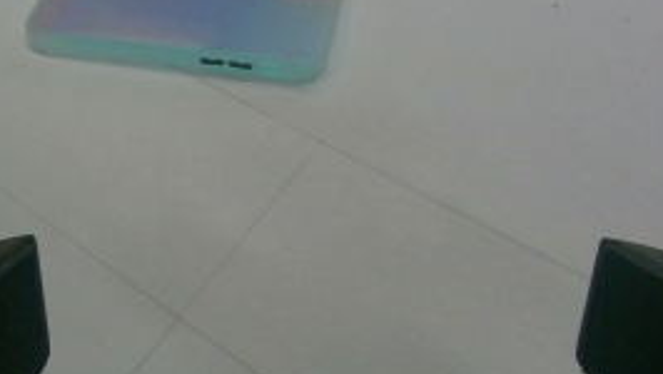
- the surface at column 277, row 320 depth (from camera): 18.7 cm
- the surface at column 277, row 320 distance from the surface at column 130, row 140: 10.2 cm
- depth to the surface at column 427, row 1: 27.6 cm
- the surface at column 621, row 342-the surface at column 280, row 125 closer to camera: the surface at column 621, row 342
- the surface at column 130, row 140 observed depth: 22.5 cm
- the surface at column 357, row 332 camera depth: 18.6 cm
- spatial distance the surface at column 280, row 125 to the surface at column 621, row 342: 16.6 cm
